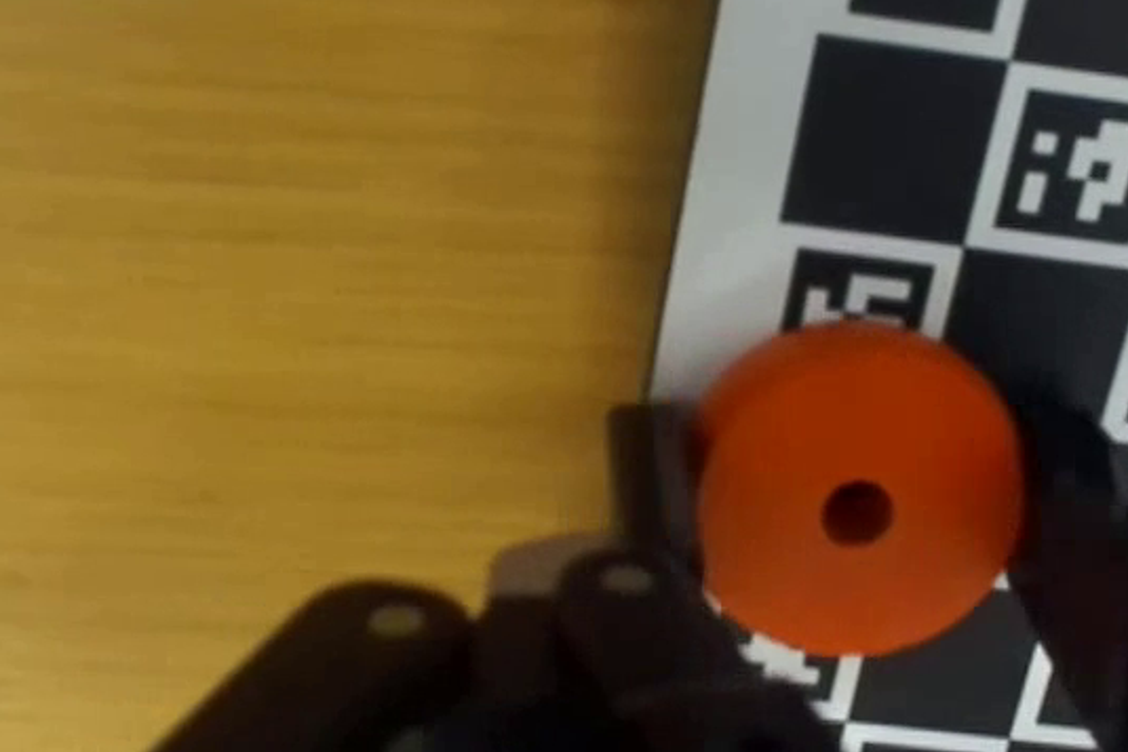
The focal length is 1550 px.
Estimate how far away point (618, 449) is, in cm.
15.6
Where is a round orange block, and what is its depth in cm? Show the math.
Location: (865, 510)
Edges: (861, 323), (861, 654)
Apparent span = 654 - 323 = 331 px
Physical span ≈ 3.6 cm
Depth = focal length · physical span / apparent span = 1550 · 3.6 / 331 = 16.9 cm
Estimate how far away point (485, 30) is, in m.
0.168
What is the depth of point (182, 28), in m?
0.166
